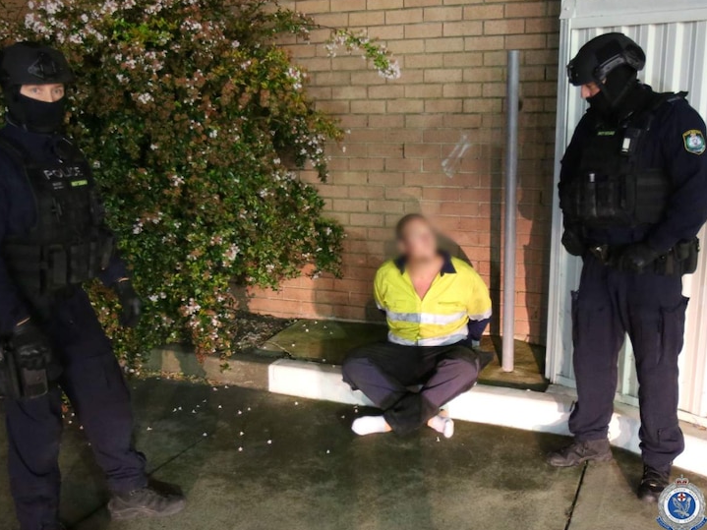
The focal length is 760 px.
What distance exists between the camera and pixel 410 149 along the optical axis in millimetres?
4980

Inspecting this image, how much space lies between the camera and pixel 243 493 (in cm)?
341

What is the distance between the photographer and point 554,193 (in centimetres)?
416

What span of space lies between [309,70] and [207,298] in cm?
180

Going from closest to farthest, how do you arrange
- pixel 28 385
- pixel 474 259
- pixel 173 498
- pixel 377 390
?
pixel 28 385 < pixel 173 498 < pixel 377 390 < pixel 474 259

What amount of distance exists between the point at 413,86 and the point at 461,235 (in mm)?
1006

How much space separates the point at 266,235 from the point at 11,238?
1978 mm

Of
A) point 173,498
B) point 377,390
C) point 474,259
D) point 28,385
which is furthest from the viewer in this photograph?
point 474,259

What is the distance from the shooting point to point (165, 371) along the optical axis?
4909mm

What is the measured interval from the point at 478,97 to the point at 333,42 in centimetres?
99

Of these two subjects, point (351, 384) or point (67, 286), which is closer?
point (67, 286)

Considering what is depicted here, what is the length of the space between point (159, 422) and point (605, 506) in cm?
235

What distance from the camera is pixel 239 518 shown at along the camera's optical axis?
320cm

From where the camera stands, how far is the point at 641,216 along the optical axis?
3.12m

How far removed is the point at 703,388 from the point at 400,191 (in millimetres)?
2243

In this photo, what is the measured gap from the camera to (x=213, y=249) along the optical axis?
4.33 m

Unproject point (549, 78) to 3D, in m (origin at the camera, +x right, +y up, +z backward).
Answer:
(1.15, 1.10, -4.52)

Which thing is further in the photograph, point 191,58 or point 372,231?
point 372,231

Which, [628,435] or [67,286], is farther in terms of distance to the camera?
[628,435]

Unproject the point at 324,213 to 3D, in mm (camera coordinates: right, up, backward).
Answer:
(-207, 357, -5334)

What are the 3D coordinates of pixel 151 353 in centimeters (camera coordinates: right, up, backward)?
(-130, -57, -490)

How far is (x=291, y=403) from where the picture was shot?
4383 millimetres

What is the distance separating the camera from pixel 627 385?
3.84 meters
